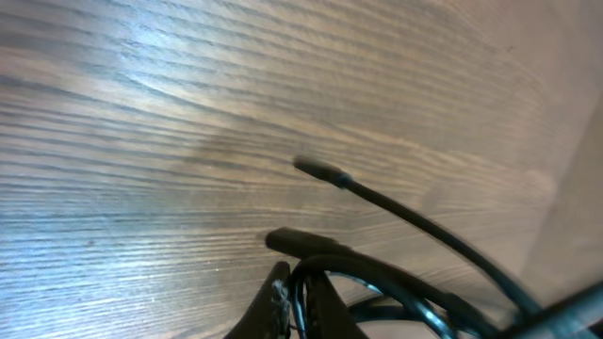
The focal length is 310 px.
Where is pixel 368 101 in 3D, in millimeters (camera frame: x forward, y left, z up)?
(247, -54, 56)

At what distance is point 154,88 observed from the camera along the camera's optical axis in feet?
0.512

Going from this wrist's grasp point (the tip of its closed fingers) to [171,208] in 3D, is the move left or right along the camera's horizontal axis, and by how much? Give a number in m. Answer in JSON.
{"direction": "left", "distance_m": 0.076}

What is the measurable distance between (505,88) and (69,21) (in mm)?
434

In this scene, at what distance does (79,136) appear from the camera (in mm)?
144

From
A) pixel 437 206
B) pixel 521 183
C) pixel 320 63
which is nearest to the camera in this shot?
pixel 320 63

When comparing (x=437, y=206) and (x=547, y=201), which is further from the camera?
(x=547, y=201)

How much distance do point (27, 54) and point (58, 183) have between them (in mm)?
58

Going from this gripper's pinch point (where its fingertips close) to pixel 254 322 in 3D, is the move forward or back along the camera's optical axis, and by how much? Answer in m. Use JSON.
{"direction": "back", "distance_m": 0.036}

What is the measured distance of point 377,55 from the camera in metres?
0.237

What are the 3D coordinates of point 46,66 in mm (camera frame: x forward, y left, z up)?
(130, 110, 44)

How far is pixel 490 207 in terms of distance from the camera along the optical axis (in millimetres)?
471

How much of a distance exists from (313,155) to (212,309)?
13.5 cm

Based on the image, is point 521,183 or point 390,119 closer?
point 390,119

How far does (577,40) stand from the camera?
1.521ft

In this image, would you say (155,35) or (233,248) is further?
(233,248)

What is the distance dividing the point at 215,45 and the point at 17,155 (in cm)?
10.5

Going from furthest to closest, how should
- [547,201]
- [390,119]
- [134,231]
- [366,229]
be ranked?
[547,201] > [366,229] > [390,119] > [134,231]

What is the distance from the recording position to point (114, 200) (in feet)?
0.529

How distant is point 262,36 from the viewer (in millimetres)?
180

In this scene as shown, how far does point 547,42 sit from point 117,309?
559 millimetres

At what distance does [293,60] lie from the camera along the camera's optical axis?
197 mm

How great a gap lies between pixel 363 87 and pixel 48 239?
0.219 m

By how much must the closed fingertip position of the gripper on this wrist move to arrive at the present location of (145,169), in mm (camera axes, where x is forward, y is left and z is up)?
(70, 84, 34)

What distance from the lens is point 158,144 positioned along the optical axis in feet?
0.544

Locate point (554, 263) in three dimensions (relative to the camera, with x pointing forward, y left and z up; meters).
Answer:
(0.673, -0.561, -0.207)

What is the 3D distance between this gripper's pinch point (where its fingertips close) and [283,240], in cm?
14.8
